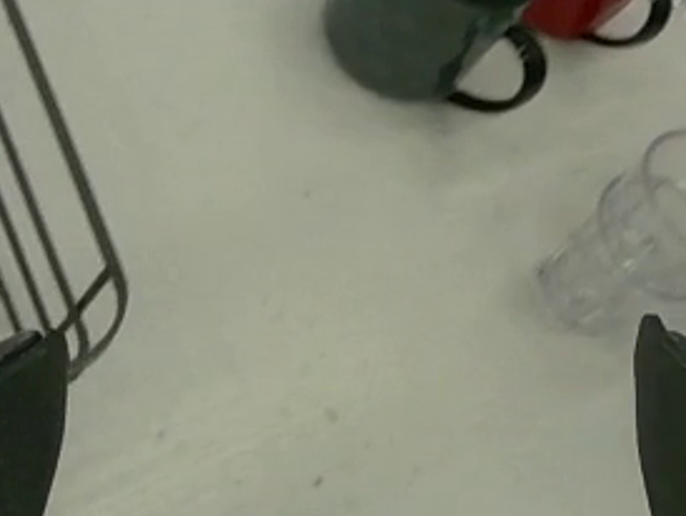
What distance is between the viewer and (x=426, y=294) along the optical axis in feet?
1.504

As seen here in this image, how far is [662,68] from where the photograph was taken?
58.2 centimetres

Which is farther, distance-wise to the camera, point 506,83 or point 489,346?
point 506,83

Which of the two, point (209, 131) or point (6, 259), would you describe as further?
point (209, 131)

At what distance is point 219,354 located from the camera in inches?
16.20

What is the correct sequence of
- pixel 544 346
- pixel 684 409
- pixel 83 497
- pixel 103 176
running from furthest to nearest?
pixel 544 346, pixel 103 176, pixel 83 497, pixel 684 409

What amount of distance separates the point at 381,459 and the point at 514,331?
0.096 m

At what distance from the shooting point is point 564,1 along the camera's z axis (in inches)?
20.84

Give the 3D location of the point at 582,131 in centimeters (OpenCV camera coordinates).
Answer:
(13.4, -7.1, 53.6)

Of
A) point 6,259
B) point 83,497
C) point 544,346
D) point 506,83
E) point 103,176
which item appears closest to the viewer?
point 83,497

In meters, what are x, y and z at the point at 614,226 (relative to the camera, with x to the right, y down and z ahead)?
(0.121, -0.014, 0.427)

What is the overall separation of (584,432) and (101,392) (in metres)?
0.219

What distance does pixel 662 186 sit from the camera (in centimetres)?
41.9

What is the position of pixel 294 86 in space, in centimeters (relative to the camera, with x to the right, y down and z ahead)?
(-2.4, -8.5, 48.3)

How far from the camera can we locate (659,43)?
592mm

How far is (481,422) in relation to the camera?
1.441 feet

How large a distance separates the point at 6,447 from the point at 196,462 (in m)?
0.269

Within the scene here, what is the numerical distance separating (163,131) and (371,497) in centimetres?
18.7

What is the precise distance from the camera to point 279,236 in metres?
0.445

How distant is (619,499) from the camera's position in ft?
1.463

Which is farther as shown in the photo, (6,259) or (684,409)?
(6,259)

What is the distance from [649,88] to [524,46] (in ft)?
0.534

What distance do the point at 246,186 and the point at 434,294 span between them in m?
0.101
